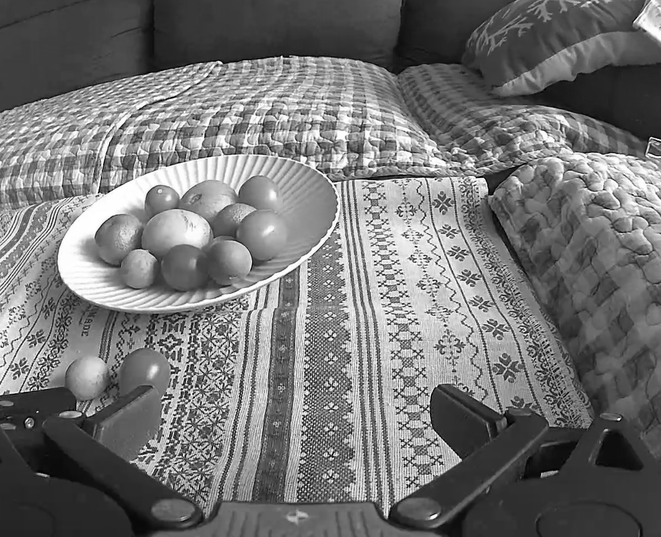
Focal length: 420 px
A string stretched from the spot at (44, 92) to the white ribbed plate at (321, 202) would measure 952 millimeters.
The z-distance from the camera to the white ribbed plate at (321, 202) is 302 millimeters.
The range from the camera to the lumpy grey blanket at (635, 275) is 202 millimeters.
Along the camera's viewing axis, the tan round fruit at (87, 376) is 197 millimeters out.
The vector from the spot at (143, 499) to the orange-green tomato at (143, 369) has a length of 159 millimeters.
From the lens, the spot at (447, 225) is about 332 millimeters away.
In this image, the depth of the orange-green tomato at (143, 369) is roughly 197 millimeters.
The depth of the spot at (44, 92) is 800 millimeters.
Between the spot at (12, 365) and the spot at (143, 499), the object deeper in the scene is the spot at (12, 365).
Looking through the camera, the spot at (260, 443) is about 185 millimeters away.
